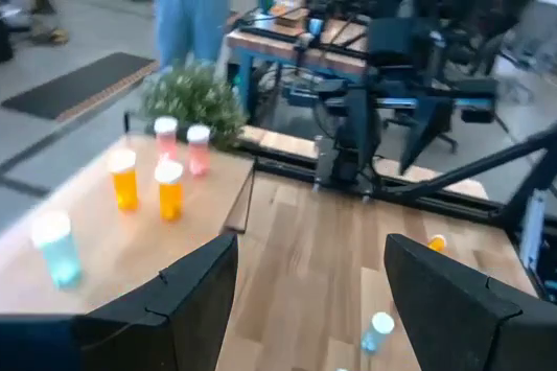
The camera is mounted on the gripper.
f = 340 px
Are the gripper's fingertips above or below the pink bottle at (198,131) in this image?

below

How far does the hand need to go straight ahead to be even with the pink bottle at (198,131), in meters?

0.326 meters

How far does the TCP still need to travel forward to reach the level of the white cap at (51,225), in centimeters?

14.5 centimeters

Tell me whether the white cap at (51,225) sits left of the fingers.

yes

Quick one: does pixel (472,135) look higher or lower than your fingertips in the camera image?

higher

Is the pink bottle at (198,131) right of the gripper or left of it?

left

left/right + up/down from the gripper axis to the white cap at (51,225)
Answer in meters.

0.199 meters to the left / 0.062 meters down

